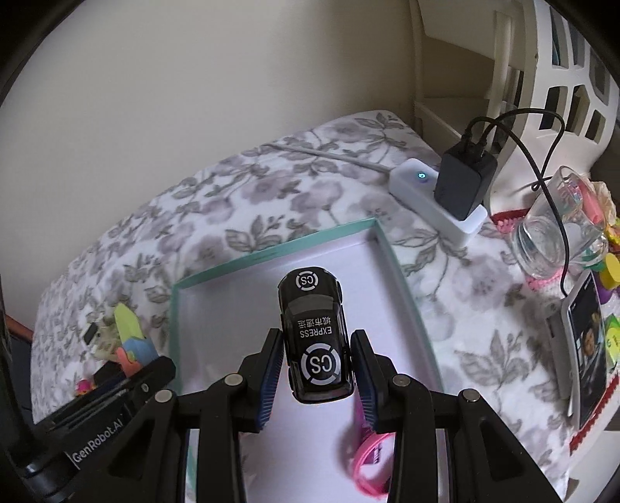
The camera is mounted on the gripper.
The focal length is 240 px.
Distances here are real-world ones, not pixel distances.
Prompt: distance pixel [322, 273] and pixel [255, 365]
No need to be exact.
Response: Approx. 59 mm.

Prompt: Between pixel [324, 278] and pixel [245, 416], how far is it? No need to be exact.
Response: Approx. 78 mm.

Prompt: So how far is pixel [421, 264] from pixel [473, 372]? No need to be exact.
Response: Approx. 116 mm.

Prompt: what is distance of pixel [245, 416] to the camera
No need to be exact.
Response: Approx. 63 mm.

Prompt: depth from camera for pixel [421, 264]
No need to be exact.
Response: Approx. 218 mm.

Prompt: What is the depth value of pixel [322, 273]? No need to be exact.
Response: Approx. 124 mm.

